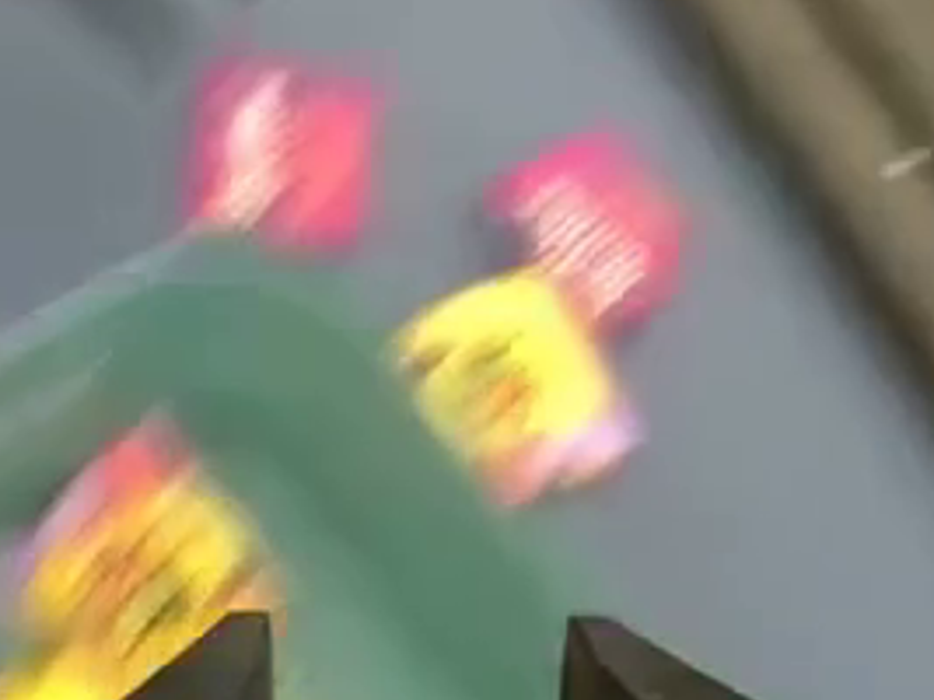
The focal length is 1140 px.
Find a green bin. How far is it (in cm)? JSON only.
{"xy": [211, 337], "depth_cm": 34.5}
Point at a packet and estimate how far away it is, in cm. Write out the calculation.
Pixel: (281, 120)
Opposite edges: (190, 144), (370, 167)
Size in pixels = √((370 − 190)² + (167 − 144)²) = 181 px
Physical size ≈ 7.4 cm
Depth = focal length × physical size ÷ size in pixels = 1140 × 7.4 ÷ 181 = 46.6 cm
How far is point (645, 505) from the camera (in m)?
0.454
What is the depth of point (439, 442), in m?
0.322
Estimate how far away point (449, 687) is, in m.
0.395
